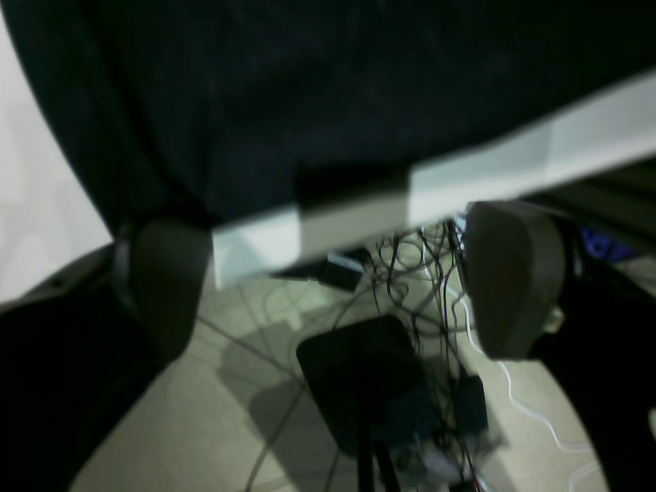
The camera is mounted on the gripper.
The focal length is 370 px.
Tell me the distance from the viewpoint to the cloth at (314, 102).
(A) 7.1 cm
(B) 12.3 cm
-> B
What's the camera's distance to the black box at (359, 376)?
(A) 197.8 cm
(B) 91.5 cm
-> B
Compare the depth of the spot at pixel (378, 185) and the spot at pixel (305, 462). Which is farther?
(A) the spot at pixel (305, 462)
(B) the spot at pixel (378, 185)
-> A
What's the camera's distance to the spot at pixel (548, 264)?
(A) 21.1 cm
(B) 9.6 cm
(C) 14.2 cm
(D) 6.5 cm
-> D
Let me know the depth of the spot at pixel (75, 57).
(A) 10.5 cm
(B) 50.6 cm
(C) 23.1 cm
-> A
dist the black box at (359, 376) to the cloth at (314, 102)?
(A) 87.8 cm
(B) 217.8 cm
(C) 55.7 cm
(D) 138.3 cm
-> A
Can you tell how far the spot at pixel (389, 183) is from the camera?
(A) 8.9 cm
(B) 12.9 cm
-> B
